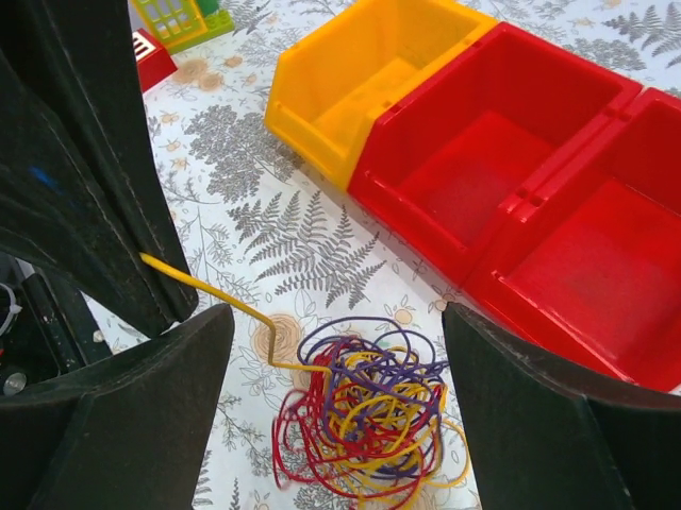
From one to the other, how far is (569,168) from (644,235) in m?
0.106

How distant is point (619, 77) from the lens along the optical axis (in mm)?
284

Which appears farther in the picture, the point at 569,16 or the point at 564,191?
the point at 569,16

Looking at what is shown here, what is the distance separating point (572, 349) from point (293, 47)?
319mm

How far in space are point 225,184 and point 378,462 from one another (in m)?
0.286

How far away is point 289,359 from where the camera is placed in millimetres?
315

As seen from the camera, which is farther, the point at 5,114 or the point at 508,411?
the point at 508,411

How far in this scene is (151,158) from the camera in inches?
3.55

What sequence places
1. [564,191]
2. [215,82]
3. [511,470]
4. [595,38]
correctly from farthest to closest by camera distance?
1. [215,82]
2. [595,38]
3. [564,191]
4. [511,470]

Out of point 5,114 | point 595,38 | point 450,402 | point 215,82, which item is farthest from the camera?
point 215,82

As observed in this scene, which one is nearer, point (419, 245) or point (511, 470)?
point (511, 470)

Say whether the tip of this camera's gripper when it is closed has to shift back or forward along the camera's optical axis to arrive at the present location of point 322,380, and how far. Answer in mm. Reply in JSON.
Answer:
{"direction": "forward", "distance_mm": 131}

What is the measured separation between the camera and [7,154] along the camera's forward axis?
0.069 m

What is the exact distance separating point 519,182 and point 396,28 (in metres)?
0.200

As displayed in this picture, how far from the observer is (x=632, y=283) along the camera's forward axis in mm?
295

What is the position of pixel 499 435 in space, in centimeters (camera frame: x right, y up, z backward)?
(3.7, -4.1, -9.7)

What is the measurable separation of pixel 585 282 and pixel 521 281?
4.4 cm

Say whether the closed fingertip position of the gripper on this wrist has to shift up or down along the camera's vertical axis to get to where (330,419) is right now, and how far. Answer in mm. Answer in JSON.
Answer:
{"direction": "down", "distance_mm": 83}

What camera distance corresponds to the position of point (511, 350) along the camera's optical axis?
9.7 centimetres

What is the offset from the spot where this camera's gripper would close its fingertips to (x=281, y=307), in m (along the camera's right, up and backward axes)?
(-0.046, -0.019, -0.188)

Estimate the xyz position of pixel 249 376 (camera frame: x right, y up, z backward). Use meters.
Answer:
(-0.069, -0.088, -0.315)

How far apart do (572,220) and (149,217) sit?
32.3 centimetres

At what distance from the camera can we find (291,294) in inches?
13.40

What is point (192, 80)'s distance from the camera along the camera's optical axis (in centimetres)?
49.4

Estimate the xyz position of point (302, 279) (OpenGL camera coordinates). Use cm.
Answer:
(-3.1, -1.7, -34.4)

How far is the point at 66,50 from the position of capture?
0.071 m

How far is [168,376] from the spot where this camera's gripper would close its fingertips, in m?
0.067
